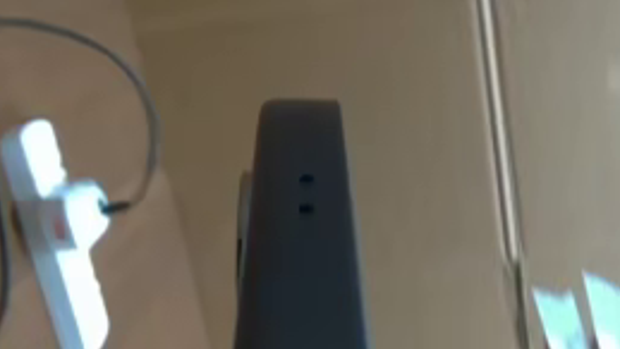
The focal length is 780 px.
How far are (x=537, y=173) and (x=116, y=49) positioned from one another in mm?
553

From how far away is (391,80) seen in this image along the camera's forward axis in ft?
3.24

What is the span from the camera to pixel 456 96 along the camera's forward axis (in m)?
0.99

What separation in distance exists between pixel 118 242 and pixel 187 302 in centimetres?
23.7

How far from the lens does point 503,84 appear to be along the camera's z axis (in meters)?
0.98

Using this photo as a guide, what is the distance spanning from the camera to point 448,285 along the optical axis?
1.06 m

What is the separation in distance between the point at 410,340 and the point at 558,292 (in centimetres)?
21.3

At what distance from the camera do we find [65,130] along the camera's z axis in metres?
0.76

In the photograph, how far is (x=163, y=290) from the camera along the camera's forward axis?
967 millimetres

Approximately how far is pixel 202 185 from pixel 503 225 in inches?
16.07

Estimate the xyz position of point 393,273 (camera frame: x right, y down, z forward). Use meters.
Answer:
(0.114, 0.136, 1.066)

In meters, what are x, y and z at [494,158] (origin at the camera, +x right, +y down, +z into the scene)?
(0.238, -0.020, 1.008)

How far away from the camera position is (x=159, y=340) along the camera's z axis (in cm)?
92.0

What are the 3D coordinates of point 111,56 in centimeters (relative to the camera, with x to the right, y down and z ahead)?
(-23.1, -13.8, 90.1)

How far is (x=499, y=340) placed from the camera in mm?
1085

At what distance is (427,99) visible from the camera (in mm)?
992
